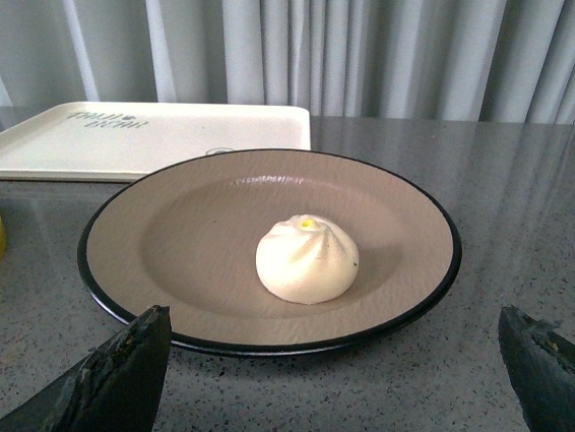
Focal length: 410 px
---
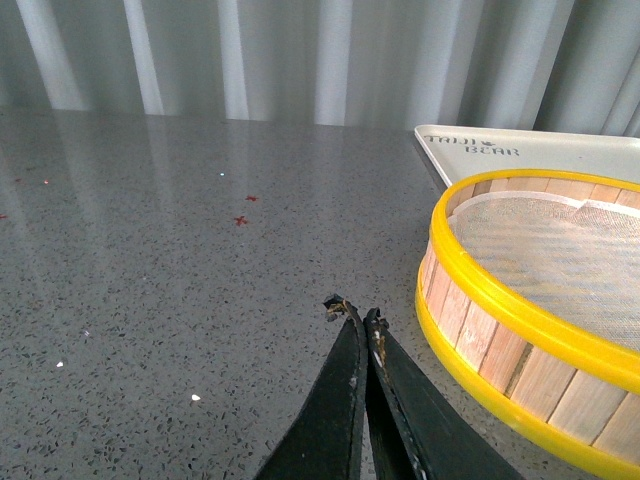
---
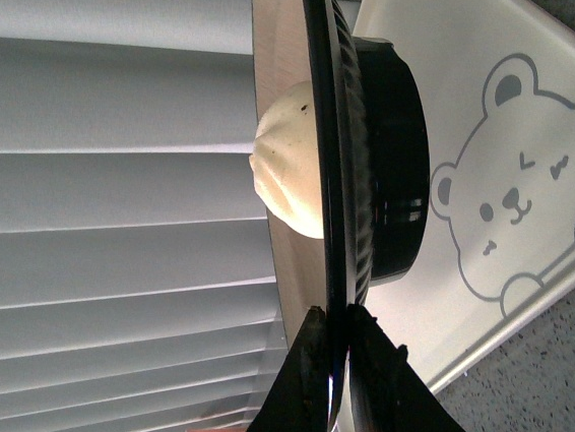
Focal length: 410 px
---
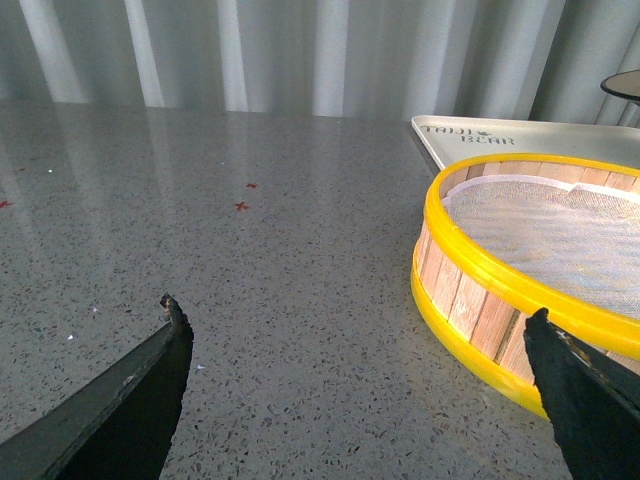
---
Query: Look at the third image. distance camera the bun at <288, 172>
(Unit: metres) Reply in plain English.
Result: Around 0.131 meters.
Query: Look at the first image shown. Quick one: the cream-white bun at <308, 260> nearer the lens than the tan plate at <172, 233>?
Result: Yes
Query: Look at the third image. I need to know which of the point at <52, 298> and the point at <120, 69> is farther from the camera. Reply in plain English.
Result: the point at <52, 298>
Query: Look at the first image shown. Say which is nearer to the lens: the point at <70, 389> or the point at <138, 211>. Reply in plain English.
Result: It's the point at <70, 389>.
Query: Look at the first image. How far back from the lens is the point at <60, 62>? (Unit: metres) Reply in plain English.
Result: I'd say 0.670 meters.
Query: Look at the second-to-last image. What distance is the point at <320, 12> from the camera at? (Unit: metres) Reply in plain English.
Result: Approximately 0.075 meters.
